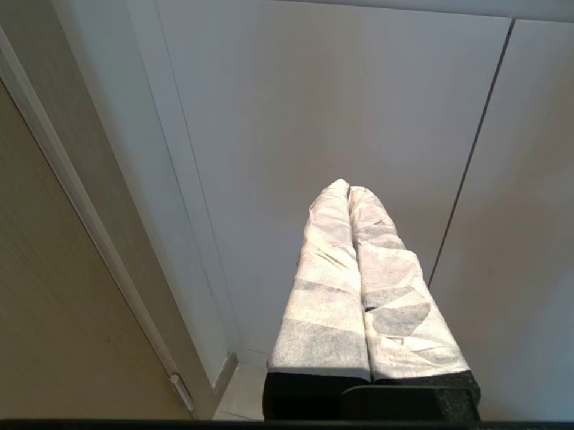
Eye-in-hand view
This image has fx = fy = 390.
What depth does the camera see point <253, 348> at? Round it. 110cm
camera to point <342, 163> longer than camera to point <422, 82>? yep
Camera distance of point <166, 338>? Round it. 77cm
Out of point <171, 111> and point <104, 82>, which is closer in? point <104, 82>
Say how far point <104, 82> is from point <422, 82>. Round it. 40cm
